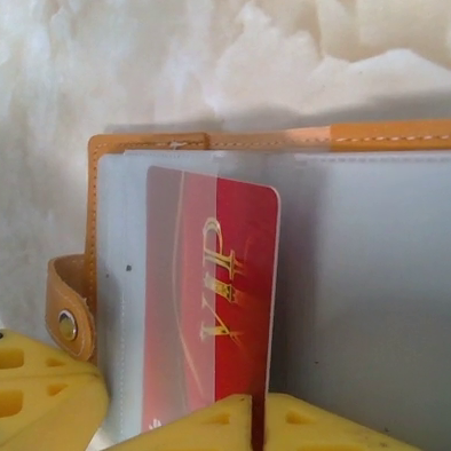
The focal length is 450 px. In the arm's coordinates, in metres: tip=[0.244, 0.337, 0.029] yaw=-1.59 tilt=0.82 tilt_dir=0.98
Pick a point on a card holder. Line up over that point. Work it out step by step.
Card holder: at (384, 339)
Where the gripper would land: (297, 400)
Offset right in the picture ≈ 0.021 m
Offset up in the picture ≈ 0.017 m
Picture right, in the arm's axes = (cos(yaw), sin(yaw)) = (cos(-1.59), sin(-1.59)) = (-0.019, -1.000)
Picture up, in the arm's axes = (-sin(yaw), cos(yaw)) = (1.000, -0.019)
Move = offset right · picture right + offset up · picture up = 0.021 · (-0.019, -1.000) + 0.017 · (1.000, -0.019) = (0.017, -0.021) m
Goal = tip + move = (0.244, 0.337) + (0.017, -0.021) = (0.261, 0.316) m
Distance to move = √(0.017² + (-0.021)²) = 0.027 m
Already lined up (within 0.02 m)? 0.027 ≥ 0.02, so no
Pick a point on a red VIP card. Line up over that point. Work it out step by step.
Red VIP card: at (213, 226)
Where the gripper would land: (297, 400)
Offset right in the picture ≈ -0.015 m
Offset up in the picture ≈ 0.040 m
Picture right, in the arm's axes = (cos(yaw), sin(yaw)) = (cos(-1.59), sin(-1.59)) = (-0.019, -1.000)
Picture up, in the arm's axes = (-sin(yaw), cos(yaw)) = (1.000, -0.019)
Move = offset right · picture right + offset up · picture up = -0.015 · (-0.019, -1.000) + 0.040 · (1.000, -0.019) = (0.040, 0.014) m
Goal = tip + move = (0.244, 0.337) + (0.040, 0.014) = (0.284, 0.351) m
Distance to move = √(0.040² + 0.014²) = 0.042 m
Already lined up (within 0.02 m)? 0.042 ≥ 0.02, so no
